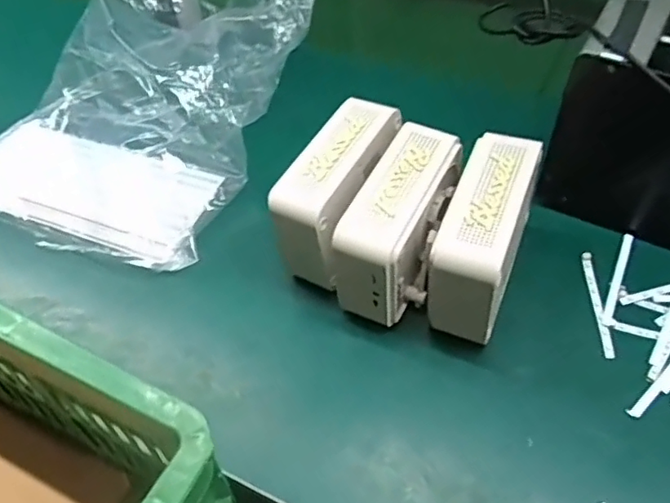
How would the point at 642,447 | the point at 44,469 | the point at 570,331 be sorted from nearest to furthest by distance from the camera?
the point at 642,447, the point at 570,331, the point at 44,469

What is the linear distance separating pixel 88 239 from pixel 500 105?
0.595m

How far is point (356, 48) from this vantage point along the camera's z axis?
1.061 meters

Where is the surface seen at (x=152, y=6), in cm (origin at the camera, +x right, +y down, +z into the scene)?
(-18.2, -24.3, 58.5)

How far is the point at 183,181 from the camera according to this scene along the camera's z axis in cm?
54.4

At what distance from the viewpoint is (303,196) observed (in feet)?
1.320

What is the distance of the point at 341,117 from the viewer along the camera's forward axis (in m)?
0.441

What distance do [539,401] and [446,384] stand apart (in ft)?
0.210

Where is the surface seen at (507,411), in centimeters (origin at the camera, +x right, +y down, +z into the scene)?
(11.9, 11.0, 40.5)

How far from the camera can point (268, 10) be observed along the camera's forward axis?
1.812ft

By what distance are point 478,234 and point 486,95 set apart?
0.555m

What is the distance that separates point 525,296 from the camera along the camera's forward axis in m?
0.439

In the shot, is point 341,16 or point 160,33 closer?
point 160,33

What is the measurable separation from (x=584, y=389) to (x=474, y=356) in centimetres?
7.5

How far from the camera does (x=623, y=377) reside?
400 mm

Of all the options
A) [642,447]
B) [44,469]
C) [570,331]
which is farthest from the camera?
[44,469]

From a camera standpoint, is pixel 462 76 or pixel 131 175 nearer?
pixel 131 175

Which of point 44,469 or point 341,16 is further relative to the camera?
point 341,16

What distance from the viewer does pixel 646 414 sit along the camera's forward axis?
0.383 meters

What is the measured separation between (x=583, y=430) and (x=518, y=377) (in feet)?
0.171

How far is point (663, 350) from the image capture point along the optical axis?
16.06 inches

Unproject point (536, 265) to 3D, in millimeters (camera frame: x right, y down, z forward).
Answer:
(157, 11, 457)

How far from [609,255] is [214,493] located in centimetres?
34.0
